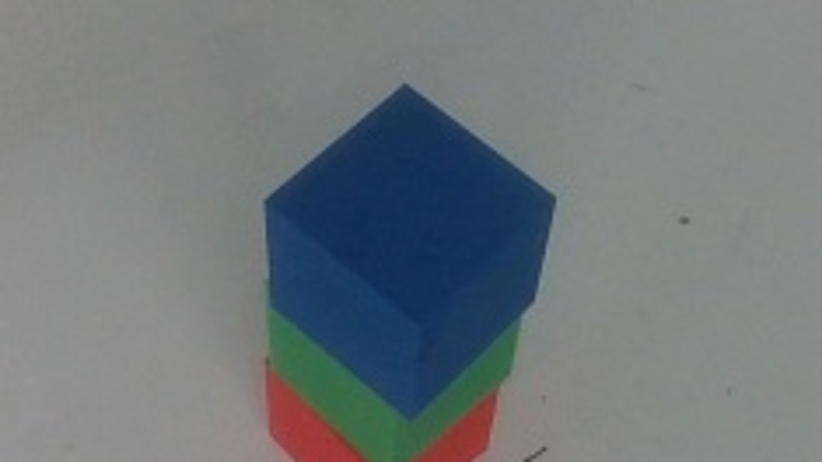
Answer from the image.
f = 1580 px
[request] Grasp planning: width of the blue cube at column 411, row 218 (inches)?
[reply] 2.7
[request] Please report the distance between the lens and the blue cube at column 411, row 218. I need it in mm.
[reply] 388
